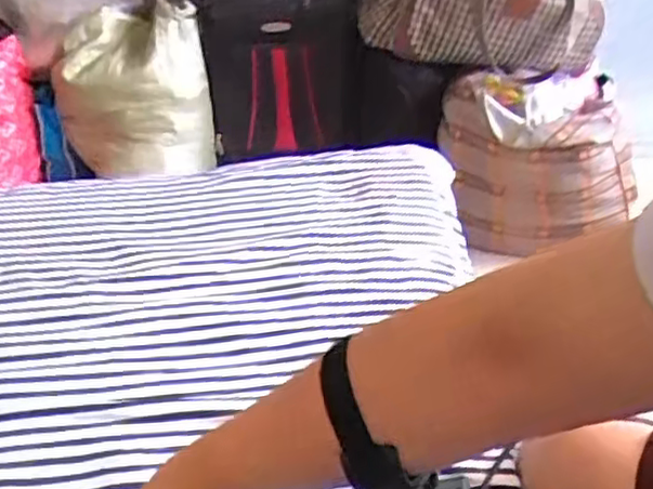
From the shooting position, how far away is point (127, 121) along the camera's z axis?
168.8 cm

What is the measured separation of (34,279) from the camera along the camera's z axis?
2.888ft

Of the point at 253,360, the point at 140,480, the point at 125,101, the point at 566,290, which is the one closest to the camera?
the point at 566,290

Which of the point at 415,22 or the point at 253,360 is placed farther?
the point at 415,22

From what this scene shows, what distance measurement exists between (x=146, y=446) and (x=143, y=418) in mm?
34

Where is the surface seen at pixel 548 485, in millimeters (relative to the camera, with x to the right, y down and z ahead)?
(179, 194, 597)

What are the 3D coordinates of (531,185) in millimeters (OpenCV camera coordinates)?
(428, -123, 1549)

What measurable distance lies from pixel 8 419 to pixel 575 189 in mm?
1232

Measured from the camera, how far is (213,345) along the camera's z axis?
0.776 meters

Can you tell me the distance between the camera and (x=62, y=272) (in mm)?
890

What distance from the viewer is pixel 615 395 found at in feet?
1.212

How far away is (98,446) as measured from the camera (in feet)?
2.192

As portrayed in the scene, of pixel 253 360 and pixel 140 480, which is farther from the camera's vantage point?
pixel 253 360

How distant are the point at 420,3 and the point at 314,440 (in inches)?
51.01

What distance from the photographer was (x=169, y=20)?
1671 mm

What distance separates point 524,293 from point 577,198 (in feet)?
4.156

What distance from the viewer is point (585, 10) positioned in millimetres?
1567

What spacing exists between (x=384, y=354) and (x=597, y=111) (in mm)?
1251

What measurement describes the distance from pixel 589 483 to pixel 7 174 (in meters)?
1.530

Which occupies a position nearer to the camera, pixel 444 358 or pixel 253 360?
pixel 444 358

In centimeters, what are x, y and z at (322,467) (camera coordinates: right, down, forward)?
(-0.3, 13.8, 45.5)

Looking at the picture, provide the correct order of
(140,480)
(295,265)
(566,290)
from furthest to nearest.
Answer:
(295,265) → (140,480) → (566,290)

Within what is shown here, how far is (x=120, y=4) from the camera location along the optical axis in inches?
66.88
